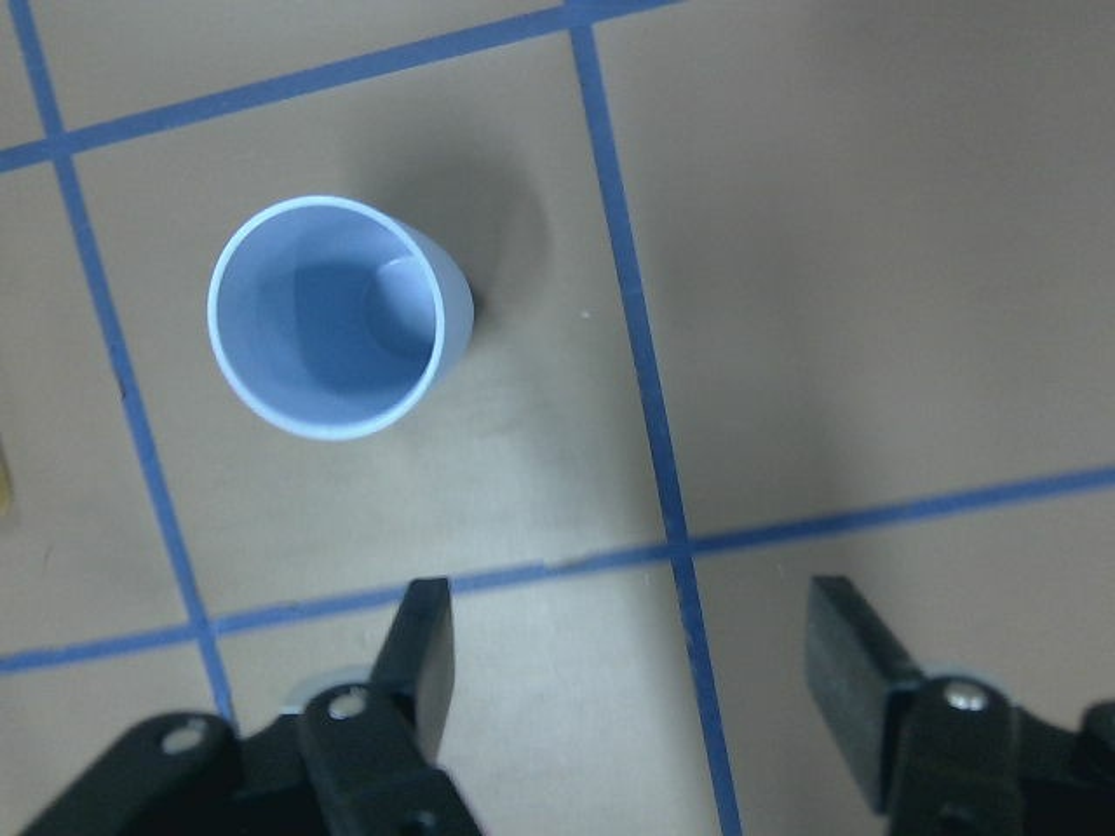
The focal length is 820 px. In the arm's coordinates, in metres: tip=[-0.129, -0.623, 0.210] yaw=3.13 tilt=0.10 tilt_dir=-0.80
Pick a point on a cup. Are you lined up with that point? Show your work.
Cup: at (338, 309)
Where the gripper would land: (640, 437)
Gap right in the image ~ -0.128 m
Gap up in the image ~ 0.059 m
Image right, in the arm's axes = (cos(yaw), sin(yaw)) = (cos(3.13), sin(3.13)) = (-1.000, 0.012)
Image up, in the arm's axes = (-sin(yaw), cos(yaw)) = (-0.012, -1.000)
Move = gap right * image right + gap up * image up = -0.128 * (-1.000, 0.012) + 0.059 * (-0.012, -1.000) = (0.127, -0.061) m
Goal = tip + move = (-0.129, -0.623) + (0.127, -0.061) = (-0.002, -0.684) m
Length of the move = sqrt(0.127**2 + (-0.061)**2) = 0.141 m
Lined up (within 0.02 m)? 0.141 >= 0.02, so no
